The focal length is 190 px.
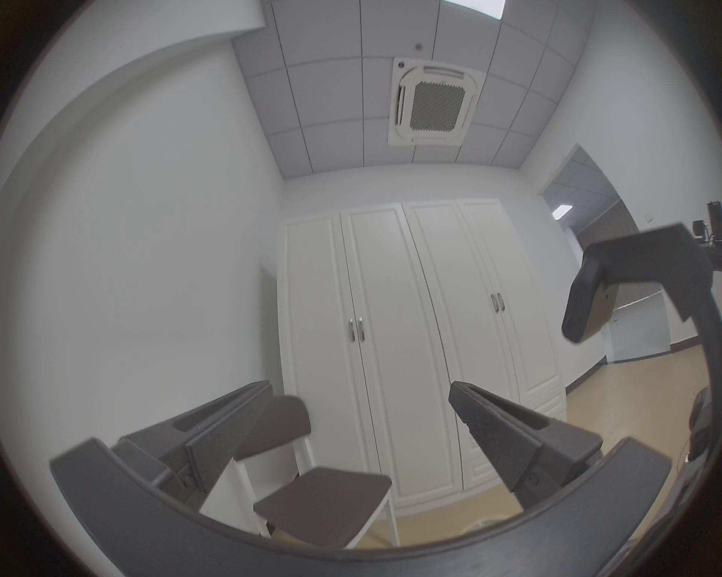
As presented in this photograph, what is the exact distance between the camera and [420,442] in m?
0.753

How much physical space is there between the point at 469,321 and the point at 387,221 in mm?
734

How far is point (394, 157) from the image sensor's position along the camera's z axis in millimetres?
2004

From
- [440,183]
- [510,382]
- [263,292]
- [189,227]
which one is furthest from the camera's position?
[440,183]

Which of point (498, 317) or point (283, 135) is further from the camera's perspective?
point (283, 135)

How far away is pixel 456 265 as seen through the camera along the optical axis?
1.032m

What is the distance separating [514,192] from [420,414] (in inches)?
110.22

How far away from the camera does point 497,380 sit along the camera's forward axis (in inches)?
32.56

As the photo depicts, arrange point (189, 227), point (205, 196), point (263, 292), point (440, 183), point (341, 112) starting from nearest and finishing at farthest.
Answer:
point (189, 227) < point (205, 196) < point (263, 292) < point (341, 112) < point (440, 183)

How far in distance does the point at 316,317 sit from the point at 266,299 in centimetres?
58.4

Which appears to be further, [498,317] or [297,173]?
[297,173]

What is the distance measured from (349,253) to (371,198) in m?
1.123

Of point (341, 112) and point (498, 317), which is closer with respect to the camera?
point (498, 317)

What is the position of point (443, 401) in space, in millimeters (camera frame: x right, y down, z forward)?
(396, 532, 807)

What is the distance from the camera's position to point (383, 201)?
1856 mm

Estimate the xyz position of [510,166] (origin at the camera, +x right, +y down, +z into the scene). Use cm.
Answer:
(224.2, -183.5, 215.0)

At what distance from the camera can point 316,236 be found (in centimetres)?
110.9

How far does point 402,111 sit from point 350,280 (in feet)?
5.807

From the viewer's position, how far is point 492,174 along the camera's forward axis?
2081mm

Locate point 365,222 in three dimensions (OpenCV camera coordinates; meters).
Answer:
(0.033, -0.403, 1.133)

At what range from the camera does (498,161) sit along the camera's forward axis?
2077mm

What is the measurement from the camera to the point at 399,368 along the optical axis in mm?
872

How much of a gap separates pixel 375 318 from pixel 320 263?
0.422 metres
